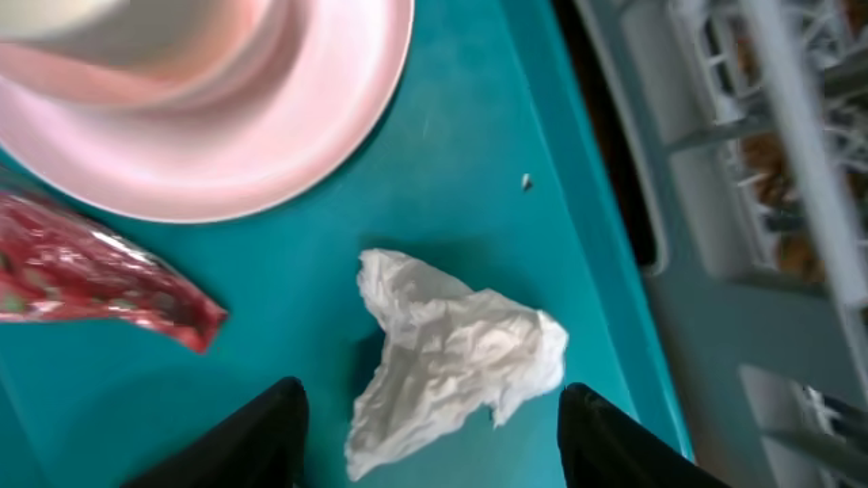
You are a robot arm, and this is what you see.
Would the cup be cut away before the middle if you cropped the photo bit by bit from its right side? -> No.
When the gripper slides sideways to push the red wrapper, which side of the gripper trails, left or right, from the camera's view? -> Right.
